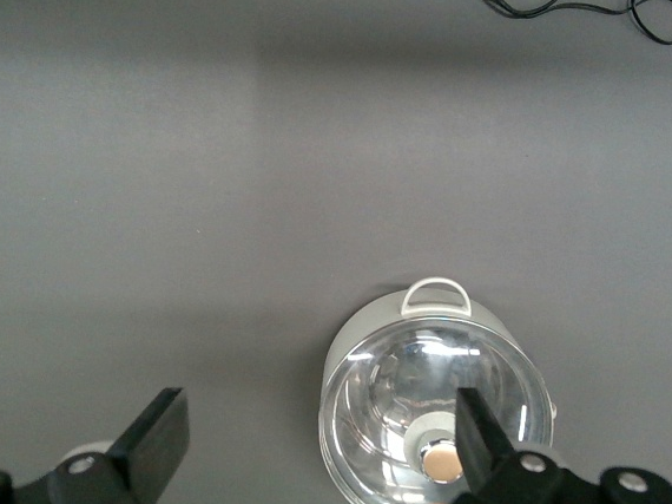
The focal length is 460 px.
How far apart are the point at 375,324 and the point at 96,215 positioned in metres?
0.390

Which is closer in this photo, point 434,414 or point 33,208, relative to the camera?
point 434,414

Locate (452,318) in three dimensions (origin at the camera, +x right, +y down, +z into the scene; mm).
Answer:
(117, 66, 459)

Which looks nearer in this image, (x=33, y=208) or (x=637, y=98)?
(x=637, y=98)

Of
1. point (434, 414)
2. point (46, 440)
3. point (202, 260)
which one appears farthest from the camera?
point (46, 440)

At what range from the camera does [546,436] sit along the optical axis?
0.484 meters

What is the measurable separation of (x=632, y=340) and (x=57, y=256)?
75.9 centimetres

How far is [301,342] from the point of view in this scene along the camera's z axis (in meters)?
0.603

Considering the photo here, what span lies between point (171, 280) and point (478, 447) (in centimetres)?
54.2

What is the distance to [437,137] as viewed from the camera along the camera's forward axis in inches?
21.95

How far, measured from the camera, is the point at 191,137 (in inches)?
22.55

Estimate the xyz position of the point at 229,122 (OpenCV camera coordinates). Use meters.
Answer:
(-0.133, -0.162, 0.568)

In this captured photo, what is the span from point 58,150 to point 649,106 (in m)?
0.740

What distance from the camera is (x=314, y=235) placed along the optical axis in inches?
22.92

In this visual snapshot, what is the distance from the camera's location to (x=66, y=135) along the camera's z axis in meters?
0.580

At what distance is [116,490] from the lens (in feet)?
0.327

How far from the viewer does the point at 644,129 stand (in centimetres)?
54.4

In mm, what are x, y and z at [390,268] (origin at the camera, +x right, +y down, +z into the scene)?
(70, 21, 583)

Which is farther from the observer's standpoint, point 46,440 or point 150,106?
point 46,440

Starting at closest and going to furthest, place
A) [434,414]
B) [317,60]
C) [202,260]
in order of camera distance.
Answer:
[434,414] < [317,60] < [202,260]

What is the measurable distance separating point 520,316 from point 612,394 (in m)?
0.163

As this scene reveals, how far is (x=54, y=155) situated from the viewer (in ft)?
1.919

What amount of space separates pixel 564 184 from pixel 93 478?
0.581m
